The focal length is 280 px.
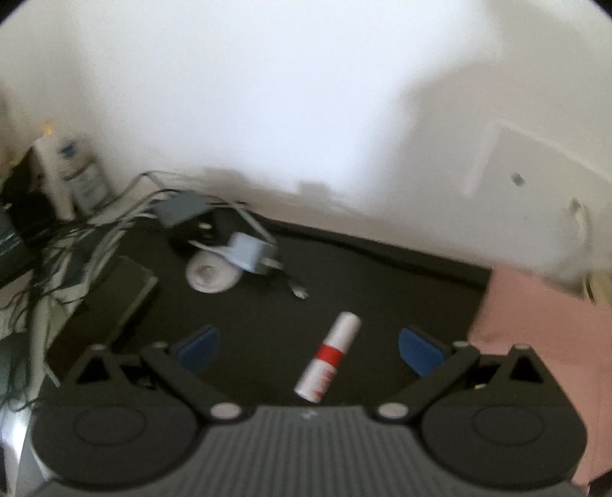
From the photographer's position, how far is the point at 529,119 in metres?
0.166

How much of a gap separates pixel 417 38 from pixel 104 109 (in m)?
0.395

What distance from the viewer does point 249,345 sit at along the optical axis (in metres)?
0.234

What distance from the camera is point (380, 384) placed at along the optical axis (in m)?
0.211

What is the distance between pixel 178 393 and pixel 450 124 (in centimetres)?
26.2

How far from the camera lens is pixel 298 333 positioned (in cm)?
24.1

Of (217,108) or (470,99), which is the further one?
(217,108)

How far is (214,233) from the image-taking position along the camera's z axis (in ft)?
1.001

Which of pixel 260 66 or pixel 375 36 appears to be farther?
pixel 260 66

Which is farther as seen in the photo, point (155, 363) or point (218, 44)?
point (218, 44)

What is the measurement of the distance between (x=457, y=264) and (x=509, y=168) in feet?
0.393

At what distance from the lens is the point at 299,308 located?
0.839 ft

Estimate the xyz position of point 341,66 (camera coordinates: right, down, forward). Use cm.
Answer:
(2.8, -16.3, 19.5)

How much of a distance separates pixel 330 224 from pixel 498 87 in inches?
9.56

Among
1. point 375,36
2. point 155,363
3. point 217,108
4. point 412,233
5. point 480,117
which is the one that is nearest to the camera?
point 155,363

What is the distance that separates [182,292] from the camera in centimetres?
26.4

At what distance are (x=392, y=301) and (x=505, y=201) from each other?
15.9cm

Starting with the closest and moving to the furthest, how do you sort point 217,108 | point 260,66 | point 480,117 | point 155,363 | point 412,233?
point 155,363 → point 480,117 → point 260,66 → point 217,108 → point 412,233

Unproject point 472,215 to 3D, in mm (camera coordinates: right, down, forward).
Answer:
(175, -48, 264)

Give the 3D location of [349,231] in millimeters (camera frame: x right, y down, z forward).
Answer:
(50, -36, 340)

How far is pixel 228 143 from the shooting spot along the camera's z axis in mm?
291

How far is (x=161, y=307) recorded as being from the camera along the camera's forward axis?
9.98 inches

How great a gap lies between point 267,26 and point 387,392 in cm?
32.5
